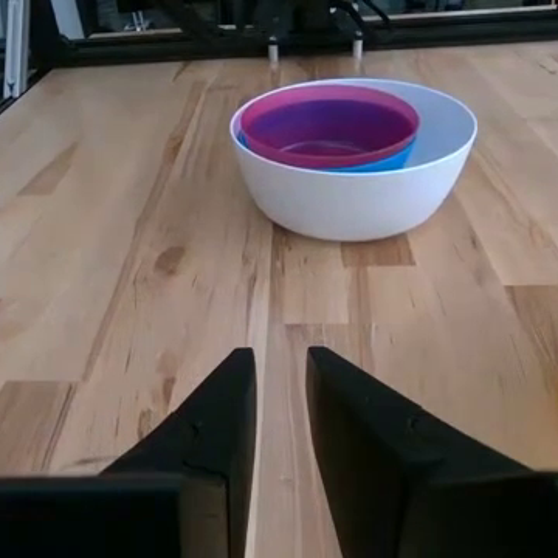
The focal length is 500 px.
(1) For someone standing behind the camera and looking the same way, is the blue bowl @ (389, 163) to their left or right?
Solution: right
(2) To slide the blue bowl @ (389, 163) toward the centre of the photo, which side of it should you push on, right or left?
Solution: right
